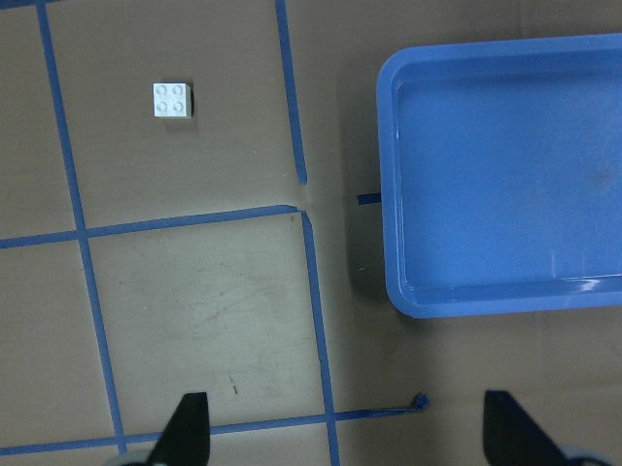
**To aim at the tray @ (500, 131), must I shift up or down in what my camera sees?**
up

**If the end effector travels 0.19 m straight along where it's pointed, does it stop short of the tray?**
yes

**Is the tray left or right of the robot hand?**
right

